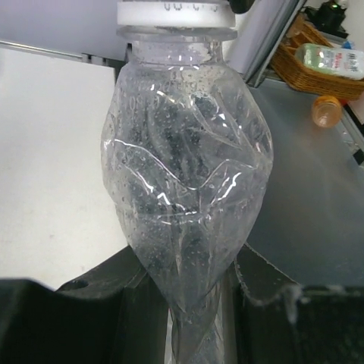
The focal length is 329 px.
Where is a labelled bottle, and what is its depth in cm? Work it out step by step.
Pixel: (332, 59)
Edges: (334, 74), (337, 49)
Size in the image = sqrt((337 - 334)^2 + (74 - 49)^2) = 25 px
Physical size: about 6.6 cm
Distance from the camera = focal length * physical size / size in the image = 329 * 6.6 / 25 = 86.9 cm
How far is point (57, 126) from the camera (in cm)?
51.0
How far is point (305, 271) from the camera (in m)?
0.514
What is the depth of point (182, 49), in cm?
8.2
